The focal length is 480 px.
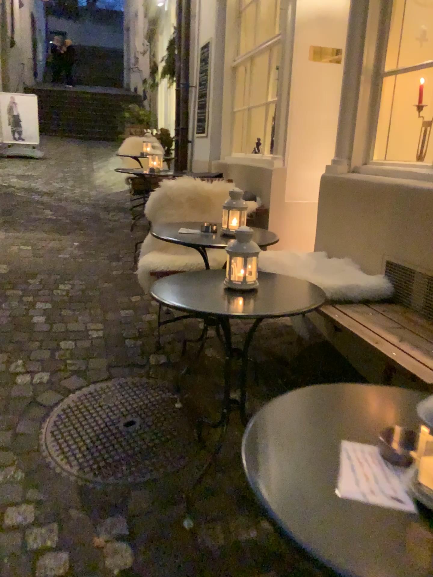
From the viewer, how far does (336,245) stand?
2.66 m

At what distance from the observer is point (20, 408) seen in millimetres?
2100

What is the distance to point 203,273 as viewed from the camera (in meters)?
1.92

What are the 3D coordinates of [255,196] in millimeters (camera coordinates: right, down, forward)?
(319, -700, 3900)

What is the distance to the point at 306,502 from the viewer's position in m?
0.69

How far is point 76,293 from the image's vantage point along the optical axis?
129 inches

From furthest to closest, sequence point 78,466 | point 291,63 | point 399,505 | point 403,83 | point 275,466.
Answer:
point 291,63
point 403,83
point 78,466
point 275,466
point 399,505

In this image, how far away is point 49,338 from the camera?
2666 millimetres

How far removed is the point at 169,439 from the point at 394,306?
1.13 metres

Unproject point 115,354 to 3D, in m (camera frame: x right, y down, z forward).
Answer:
(-0.54, 0.39, 2.59)

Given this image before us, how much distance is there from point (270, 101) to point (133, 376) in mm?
2965

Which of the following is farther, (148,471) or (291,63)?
(291,63)

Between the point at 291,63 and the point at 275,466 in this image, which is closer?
the point at 275,466

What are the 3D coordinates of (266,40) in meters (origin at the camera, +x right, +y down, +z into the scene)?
(0.45, -2.18, 4.32)

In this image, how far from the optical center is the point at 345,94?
259cm

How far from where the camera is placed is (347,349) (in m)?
2.47

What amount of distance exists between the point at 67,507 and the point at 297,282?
108 centimetres

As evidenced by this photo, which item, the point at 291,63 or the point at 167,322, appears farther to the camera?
the point at 291,63

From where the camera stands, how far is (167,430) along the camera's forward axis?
2.05 metres

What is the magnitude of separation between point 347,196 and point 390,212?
39cm

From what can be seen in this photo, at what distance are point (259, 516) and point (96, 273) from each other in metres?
2.46

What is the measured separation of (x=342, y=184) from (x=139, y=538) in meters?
1.90

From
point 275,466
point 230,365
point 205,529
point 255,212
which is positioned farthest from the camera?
point 255,212
